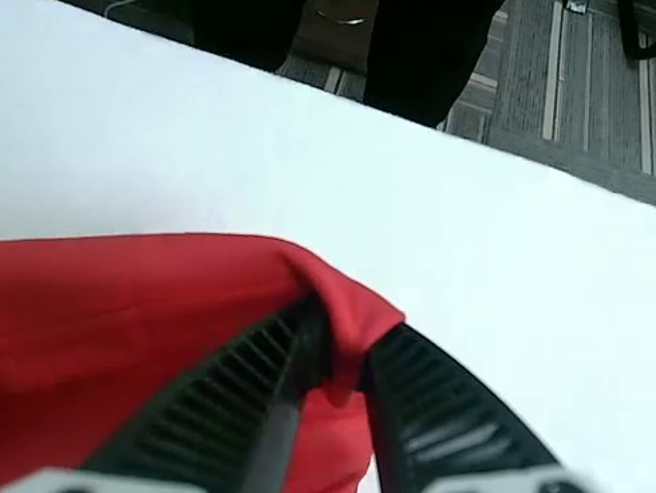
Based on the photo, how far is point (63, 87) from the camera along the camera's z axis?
0.267 meters

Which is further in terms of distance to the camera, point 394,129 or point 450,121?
point 450,121

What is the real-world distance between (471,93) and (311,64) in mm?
330

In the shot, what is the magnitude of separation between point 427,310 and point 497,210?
63 mm

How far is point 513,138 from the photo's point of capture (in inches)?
45.60

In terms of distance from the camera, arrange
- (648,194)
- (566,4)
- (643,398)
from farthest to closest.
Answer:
(566,4)
(648,194)
(643,398)

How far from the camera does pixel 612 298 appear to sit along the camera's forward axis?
263 mm

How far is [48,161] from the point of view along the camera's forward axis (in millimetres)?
251

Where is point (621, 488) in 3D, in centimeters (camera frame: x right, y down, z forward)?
(11.1, 9.1, 22.6)

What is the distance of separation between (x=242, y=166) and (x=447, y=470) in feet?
0.653

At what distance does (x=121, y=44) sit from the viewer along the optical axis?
11.10 inches

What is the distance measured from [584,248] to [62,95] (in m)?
0.241

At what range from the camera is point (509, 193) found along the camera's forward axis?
0.281 m

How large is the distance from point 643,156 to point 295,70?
723mm

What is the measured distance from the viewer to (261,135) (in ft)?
0.895

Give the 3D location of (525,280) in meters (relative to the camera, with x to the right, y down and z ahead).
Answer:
(0.087, 0.015, 0.261)

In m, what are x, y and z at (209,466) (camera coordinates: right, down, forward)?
(-0.016, 0.031, 0.087)

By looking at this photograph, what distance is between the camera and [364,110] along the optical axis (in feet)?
0.948

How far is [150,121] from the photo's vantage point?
0.875 ft

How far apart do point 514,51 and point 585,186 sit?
1098 mm

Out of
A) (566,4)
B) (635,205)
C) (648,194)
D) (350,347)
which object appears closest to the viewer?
(350,347)

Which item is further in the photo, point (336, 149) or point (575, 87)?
point (575, 87)

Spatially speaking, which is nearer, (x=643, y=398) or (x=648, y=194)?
(x=643, y=398)
